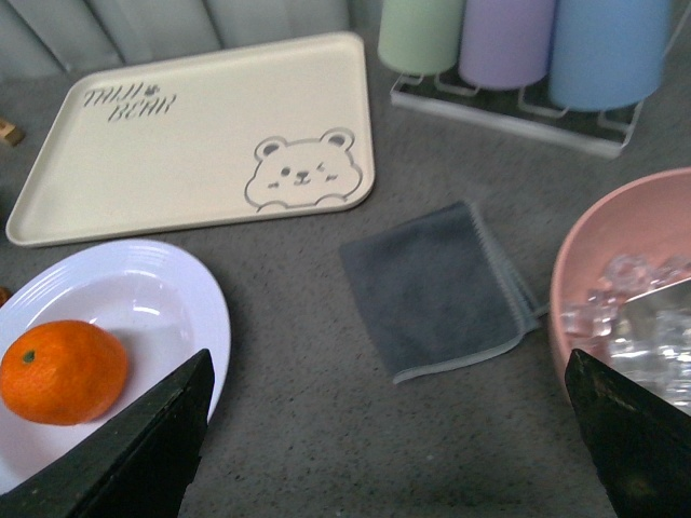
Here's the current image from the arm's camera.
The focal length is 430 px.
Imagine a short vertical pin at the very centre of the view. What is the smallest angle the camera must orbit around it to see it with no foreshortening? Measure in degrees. 57°
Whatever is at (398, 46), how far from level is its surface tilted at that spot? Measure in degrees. 83°
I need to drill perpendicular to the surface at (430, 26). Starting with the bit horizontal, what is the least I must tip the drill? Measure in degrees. 5°
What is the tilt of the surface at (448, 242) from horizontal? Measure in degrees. 7°
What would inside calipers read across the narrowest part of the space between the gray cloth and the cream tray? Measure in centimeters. 3.6 centimeters
